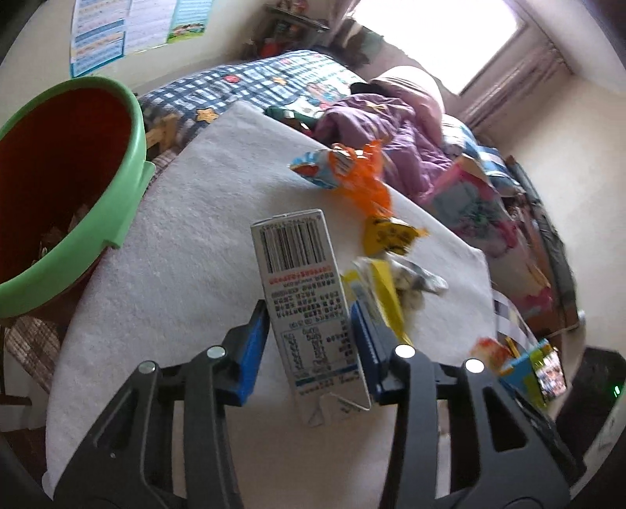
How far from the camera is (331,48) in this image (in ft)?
6.293

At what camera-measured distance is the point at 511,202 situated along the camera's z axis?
1353 mm

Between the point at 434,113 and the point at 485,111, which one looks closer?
the point at 434,113

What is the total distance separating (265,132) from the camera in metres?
0.262

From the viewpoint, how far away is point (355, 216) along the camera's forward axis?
264 mm

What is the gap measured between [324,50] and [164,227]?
8.401ft

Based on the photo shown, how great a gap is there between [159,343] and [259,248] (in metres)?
0.100

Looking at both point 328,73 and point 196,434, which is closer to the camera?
point 196,434

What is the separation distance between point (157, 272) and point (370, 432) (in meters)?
0.214

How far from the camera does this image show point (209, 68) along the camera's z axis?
1.647m

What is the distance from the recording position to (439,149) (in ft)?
4.238

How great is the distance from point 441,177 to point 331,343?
0.861 m

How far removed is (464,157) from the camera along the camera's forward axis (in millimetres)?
612

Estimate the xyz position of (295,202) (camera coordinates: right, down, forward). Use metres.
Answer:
(-0.016, -0.042, 0.233)

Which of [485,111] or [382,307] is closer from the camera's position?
[382,307]

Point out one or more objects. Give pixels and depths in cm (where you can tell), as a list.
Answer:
- white carton (305, 289): 10.7 cm
- white table cover (176, 250): 16.0 cm
- green-rimmed red bin (55, 188)

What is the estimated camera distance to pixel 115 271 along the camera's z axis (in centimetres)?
12.8

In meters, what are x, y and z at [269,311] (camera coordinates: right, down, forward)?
(-0.019, 0.029, 0.104)
